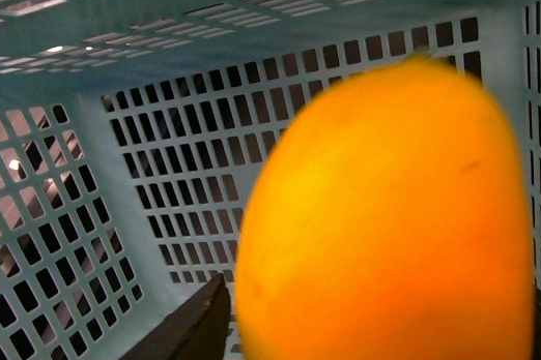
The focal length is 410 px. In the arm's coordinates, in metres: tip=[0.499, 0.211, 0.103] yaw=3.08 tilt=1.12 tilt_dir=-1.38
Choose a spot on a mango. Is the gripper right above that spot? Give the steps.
Mango: pixel (386, 249)
Spot straight below the gripper: (355, 283)
Error right in the image ≈ 0.017 m
Error up in the image ≈ -0.005 m (as if seen from straight overhead; perspective puts the point's pixel above the landing spot)
Image right, in the arm's axes = (cos(yaw), sin(yaw)) = (cos(3.08), sin(3.08)) = (-0.998, 0.062)
Image up, in the arm's axes = (-sin(yaw), cos(yaw)) = (-0.062, -0.998)
Move = error right × image right + error up × image up = 0.017 × (-0.998, 0.062) + (-0.005) × (-0.062, -0.998) = (-0.017, 0.006) m
Goal = tip + move = (0.499, 0.211) + (-0.017, 0.006) = (0.482, 0.217) m
Distance to move = √((-0.017)² + 0.006²) = 0.018 m
Lined up (within 0.02 m)? 0.018 < 0.02, so yes
